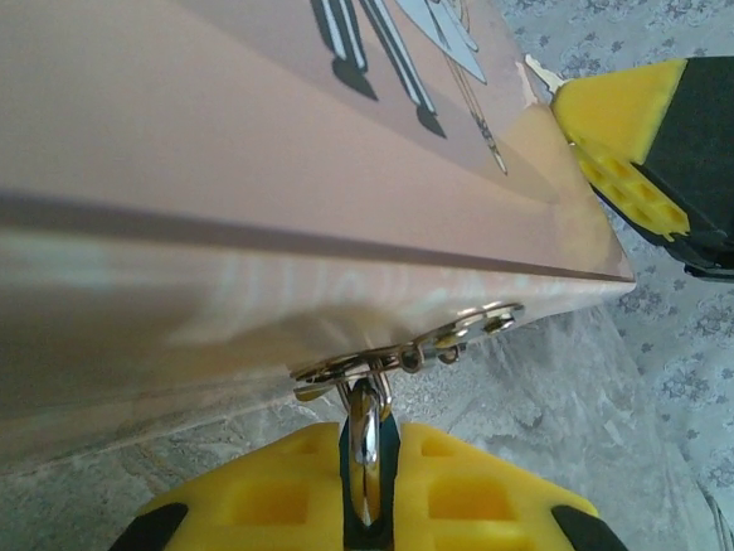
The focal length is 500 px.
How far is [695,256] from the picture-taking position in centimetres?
18.1

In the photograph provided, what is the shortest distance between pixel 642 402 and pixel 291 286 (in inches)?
22.68

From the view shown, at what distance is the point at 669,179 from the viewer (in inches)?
6.13

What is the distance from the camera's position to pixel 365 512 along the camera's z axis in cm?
7.2

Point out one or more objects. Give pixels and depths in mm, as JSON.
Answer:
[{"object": "hasp", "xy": [418, 349], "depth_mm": 82}, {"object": "padlock", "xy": [364, 470], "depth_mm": 73}]

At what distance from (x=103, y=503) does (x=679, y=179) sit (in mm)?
177

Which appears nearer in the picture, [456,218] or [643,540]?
[456,218]

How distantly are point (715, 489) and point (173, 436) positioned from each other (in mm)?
720

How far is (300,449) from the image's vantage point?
0.080 m

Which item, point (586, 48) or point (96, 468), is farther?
point (586, 48)

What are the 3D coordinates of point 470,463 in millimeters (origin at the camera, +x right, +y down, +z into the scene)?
(15, 28, 74)

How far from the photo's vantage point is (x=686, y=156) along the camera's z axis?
6.09 inches

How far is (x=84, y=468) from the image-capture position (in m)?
0.091

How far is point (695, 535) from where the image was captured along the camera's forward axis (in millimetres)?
454

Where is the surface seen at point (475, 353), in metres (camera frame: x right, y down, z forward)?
(0.054, 0.039, 0.248)

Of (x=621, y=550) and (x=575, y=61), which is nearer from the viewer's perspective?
(x=621, y=550)

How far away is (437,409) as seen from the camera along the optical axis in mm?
197

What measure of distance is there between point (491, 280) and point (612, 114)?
12.5cm
